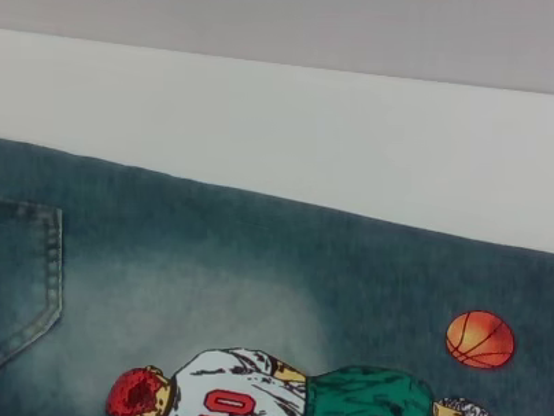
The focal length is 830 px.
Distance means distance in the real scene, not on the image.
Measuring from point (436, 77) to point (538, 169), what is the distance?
81 millimetres

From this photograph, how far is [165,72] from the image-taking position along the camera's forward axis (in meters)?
0.490

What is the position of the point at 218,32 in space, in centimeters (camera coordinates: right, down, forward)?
(-3.3, -10.0, 47.9)

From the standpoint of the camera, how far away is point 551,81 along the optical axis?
1.463ft

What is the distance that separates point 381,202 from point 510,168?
0.067m

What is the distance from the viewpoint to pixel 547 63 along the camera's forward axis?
0.438m

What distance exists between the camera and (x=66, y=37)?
51.7cm

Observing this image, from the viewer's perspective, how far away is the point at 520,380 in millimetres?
336

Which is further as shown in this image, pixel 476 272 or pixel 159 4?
pixel 159 4

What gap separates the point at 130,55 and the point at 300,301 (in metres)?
0.212

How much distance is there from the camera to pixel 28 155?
0.438m

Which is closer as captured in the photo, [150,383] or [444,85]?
[150,383]

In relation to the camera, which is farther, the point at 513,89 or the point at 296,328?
the point at 513,89

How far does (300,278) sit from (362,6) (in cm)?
15.2

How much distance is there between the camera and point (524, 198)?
40.6cm

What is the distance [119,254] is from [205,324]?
0.195 feet

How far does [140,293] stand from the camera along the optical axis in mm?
379

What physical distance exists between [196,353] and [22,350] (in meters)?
0.078

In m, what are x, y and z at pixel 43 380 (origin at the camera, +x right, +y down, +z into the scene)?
(-0.101, 0.075, 0.353)

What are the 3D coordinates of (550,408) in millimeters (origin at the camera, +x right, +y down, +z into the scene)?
(106, 78, 327)

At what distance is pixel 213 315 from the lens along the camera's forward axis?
0.368 metres
